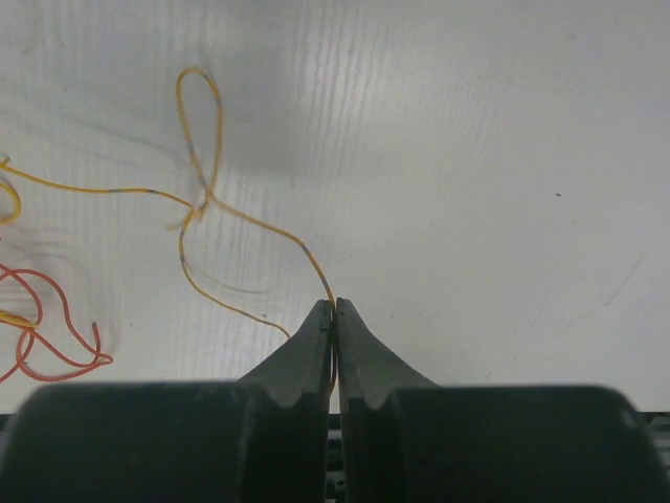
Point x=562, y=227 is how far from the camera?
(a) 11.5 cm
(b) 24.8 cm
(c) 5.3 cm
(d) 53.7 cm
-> b
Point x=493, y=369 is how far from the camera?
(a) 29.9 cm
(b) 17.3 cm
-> a
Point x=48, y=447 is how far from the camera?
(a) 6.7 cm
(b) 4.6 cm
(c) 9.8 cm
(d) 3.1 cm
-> d
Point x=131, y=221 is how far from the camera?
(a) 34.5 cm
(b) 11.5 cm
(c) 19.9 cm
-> c
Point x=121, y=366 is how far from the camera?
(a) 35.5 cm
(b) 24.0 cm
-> b
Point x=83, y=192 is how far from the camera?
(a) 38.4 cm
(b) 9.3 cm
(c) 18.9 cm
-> c
